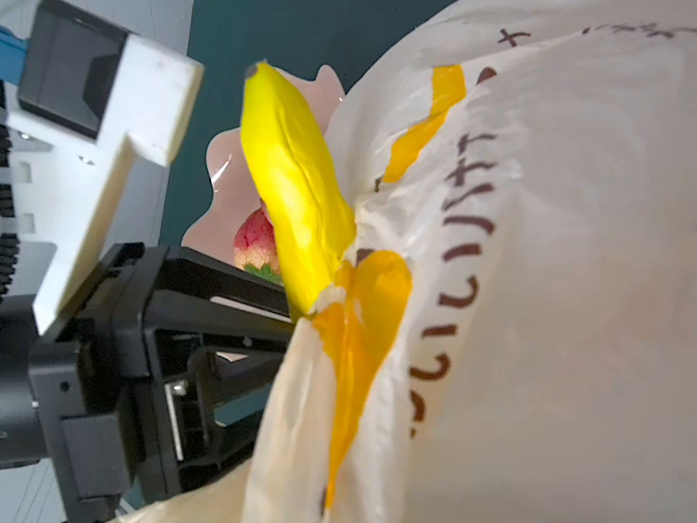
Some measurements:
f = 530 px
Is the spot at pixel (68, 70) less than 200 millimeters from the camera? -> yes
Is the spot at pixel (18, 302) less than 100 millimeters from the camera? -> no
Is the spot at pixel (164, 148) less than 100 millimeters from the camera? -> no
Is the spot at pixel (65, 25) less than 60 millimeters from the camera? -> no
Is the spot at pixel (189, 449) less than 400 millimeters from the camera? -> yes
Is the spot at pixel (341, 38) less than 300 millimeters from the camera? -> no
